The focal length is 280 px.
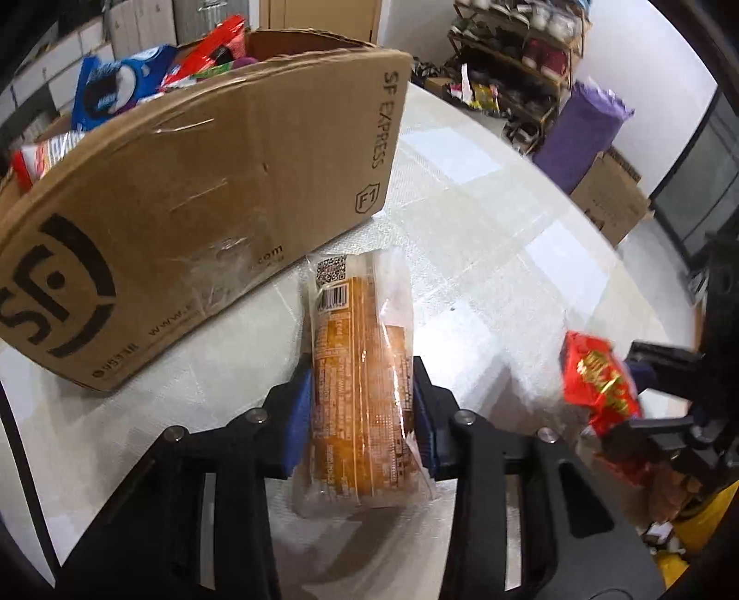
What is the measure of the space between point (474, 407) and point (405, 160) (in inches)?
7.86

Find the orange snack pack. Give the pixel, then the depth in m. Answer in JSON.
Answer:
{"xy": [360, 391], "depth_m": 0.097}

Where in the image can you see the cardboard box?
(198,194)

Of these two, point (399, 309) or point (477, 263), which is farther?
point (477, 263)

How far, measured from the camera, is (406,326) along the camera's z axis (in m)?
0.11

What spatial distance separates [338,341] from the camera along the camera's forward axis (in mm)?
107

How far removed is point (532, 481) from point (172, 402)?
0.15 metres

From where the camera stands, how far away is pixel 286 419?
76 mm

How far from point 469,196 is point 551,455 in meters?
0.20

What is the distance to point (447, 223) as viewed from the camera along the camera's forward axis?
0.613 ft

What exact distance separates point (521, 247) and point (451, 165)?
3.96 inches

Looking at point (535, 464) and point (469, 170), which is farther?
point (469, 170)

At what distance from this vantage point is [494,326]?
149 mm

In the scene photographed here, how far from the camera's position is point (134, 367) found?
0.344 ft

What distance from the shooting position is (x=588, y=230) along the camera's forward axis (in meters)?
0.21

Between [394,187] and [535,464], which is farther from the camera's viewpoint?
[394,187]

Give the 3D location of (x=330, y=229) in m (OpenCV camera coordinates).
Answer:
(-0.020, -0.039, 0.148)

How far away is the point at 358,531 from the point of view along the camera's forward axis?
0.09 m

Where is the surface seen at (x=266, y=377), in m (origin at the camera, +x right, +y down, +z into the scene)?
(-0.046, 0.034, 0.122)
